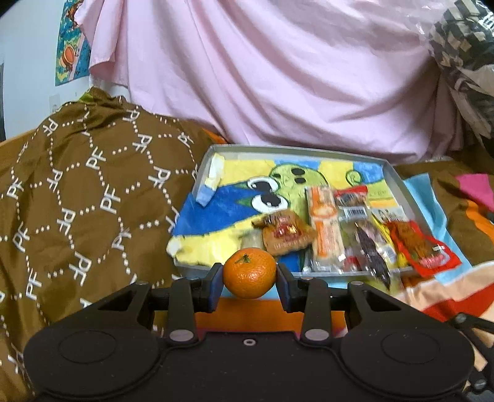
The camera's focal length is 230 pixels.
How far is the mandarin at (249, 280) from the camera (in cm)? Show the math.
Physical span ≈ 3.4 cm
Edges: (249, 247), (249, 299)
Apparent span = 299 − 247 = 52 px
Distance from the camera = focal length × physical span ÷ apparent span = 230 × 3.4 ÷ 52 = 15.0 cm
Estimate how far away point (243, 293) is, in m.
0.136
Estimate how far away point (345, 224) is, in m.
0.272
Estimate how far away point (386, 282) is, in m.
0.210
